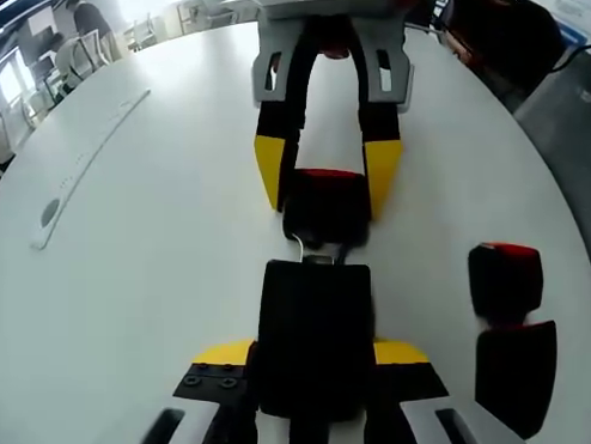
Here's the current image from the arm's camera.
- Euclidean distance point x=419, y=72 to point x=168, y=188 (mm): 369
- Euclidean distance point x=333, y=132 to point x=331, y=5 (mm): 121
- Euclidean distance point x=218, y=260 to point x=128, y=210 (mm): 106
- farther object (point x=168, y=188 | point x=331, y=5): point x=168, y=188
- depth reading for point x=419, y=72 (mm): 301
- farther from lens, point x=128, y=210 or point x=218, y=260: point x=128, y=210
